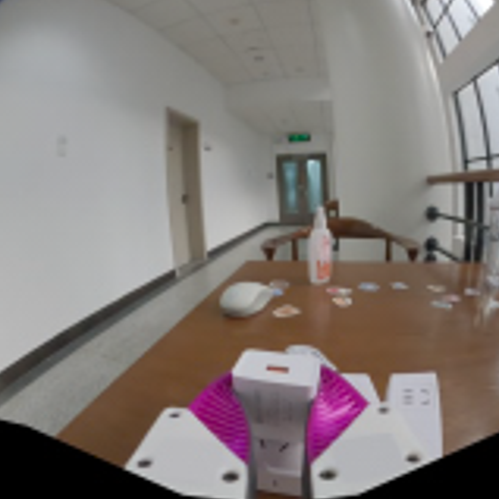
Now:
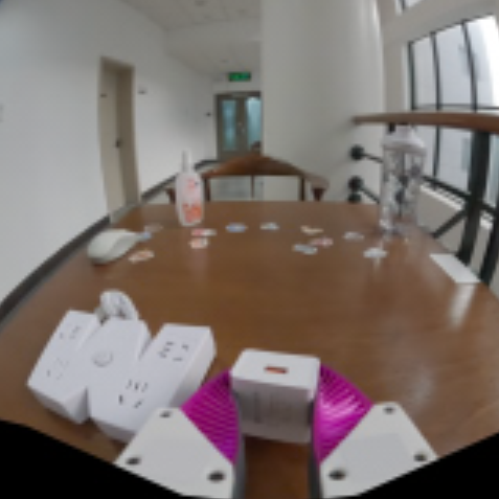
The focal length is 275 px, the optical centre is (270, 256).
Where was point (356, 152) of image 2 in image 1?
[431, 212]
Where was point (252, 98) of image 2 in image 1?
[311, 161]
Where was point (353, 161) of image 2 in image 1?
[428, 222]
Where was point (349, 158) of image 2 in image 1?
[426, 219]
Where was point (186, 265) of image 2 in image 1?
[342, 322]
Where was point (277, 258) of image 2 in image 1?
[424, 314]
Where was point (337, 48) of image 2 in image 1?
[406, 107]
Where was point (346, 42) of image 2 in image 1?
[414, 100]
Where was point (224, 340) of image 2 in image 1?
hidden
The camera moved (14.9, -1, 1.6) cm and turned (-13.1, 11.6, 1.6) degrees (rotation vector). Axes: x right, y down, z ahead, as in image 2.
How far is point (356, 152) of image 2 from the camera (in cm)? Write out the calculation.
Match in image 1: (431, 212)
Lens distortion: too large to triangulate
Depth by eye ≈ 143.3 cm
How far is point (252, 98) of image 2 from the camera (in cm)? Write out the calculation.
Match in image 1: (311, 161)
Lens distortion: too large to triangulate
Depth by eye ≈ 648.1 cm
